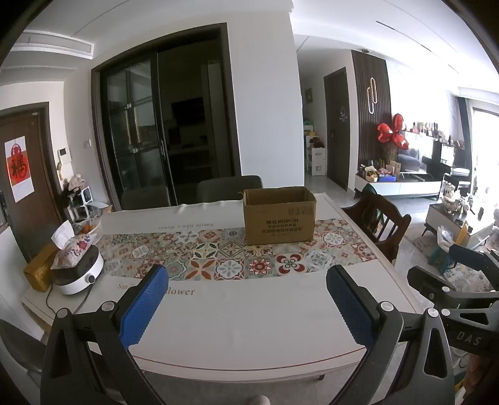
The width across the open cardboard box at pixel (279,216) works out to 23.1 cm.
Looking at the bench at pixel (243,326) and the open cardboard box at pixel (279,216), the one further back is the open cardboard box.
